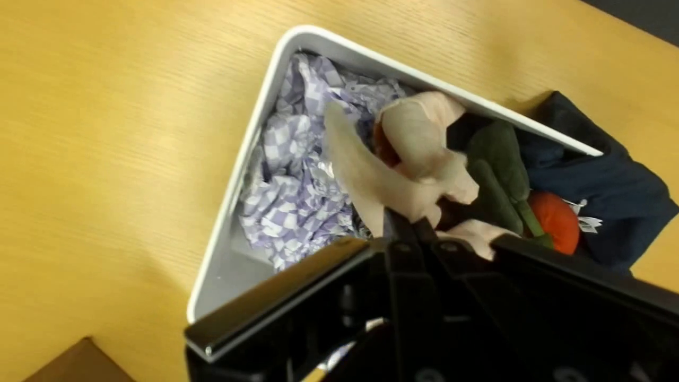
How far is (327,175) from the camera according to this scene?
0.362 metres

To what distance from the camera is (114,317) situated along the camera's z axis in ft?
1.758

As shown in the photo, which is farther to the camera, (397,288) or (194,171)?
(194,171)

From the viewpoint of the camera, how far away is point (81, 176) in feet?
1.573

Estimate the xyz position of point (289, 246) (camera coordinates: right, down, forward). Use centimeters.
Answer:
(-5.2, 5.6, 40.2)

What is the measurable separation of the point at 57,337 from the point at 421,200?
1.954ft

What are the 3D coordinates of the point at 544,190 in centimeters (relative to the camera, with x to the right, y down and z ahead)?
(19.8, -0.1, 37.8)

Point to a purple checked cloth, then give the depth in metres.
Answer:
(289,199), 0.380 metres

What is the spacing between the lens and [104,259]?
1.677 feet

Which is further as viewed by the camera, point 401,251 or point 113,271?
point 113,271

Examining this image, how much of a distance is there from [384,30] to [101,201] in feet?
1.342

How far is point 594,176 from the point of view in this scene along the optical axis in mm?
364

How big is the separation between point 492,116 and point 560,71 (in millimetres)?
181

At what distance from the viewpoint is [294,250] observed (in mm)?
406

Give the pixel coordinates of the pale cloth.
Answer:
[366,177]

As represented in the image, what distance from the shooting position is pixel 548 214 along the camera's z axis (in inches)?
14.24

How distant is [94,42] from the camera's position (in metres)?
0.439

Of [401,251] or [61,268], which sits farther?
[61,268]

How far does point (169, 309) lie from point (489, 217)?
0.439m
